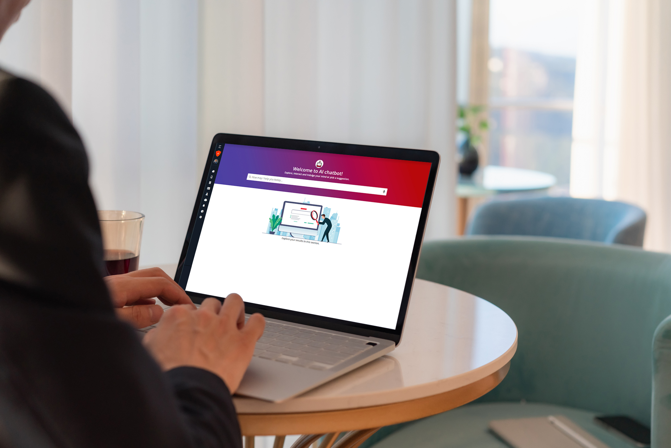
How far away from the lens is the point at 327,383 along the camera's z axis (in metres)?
0.64

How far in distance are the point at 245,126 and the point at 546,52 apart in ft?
10.3

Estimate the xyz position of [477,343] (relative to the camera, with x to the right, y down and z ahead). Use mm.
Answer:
(192, 162, 796)

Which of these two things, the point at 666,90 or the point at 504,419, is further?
the point at 666,90

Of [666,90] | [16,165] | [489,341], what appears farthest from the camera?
[666,90]

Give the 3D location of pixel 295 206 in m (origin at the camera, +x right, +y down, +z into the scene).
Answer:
(-0.06, -0.02, 0.85)

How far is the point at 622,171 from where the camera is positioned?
3.93 m

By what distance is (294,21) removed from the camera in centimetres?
187

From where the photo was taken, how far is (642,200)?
3.92 meters

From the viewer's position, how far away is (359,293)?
2.58ft

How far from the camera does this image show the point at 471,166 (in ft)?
9.46

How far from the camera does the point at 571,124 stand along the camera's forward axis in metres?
4.30

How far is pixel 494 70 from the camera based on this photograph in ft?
13.9

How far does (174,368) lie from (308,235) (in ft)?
1.20

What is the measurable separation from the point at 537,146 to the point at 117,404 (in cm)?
439

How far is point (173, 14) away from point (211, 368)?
55.4 inches

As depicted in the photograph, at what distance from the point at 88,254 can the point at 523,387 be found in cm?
120

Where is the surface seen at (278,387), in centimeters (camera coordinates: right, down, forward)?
(-6, 16, 59)

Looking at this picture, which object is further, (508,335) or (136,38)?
(136,38)

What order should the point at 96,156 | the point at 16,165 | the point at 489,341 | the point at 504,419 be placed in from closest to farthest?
the point at 16,165 < the point at 489,341 < the point at 504,419 < the point at 96,156

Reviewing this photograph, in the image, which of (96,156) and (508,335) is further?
(96,156)

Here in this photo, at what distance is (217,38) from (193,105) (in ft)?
0.68

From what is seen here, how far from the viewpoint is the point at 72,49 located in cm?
152
